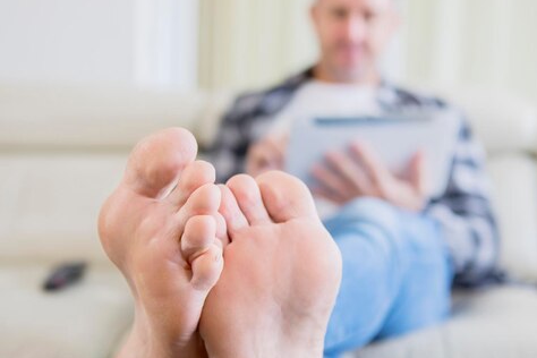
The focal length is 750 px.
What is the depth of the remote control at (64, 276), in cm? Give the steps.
Edge pixels: (42, 283), (87, 266)
True size parallel to the image plane ≈ 8.1 cm
Apparent size = √((87 - 42)² + (283 - 266)²) = 48 px
Depth = focal length × true size / apparent size = 750 × 8.1 / 48 = 126.6 cm
